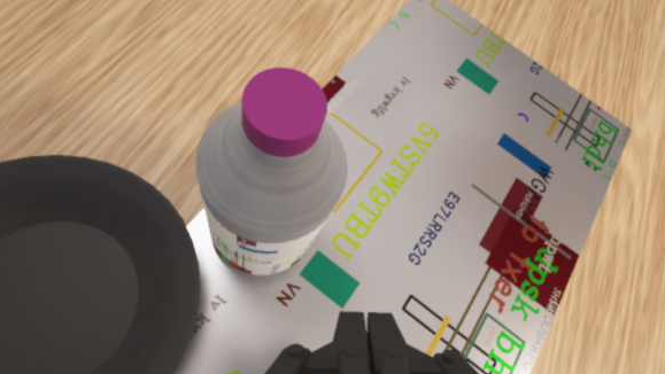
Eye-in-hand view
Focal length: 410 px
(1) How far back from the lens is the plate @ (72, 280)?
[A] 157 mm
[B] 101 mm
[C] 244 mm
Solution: [C] 244 mm
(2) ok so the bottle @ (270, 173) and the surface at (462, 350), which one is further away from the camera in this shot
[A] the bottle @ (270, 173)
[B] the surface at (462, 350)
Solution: [B] the surface at (462, 350)
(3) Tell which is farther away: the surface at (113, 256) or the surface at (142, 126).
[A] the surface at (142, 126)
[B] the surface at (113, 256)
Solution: [A] the surface at (142, 126)
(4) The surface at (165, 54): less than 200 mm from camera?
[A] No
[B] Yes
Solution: [A] No
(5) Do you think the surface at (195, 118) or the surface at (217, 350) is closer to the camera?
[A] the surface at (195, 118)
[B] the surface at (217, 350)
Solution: [B] the surface at (217, 350)
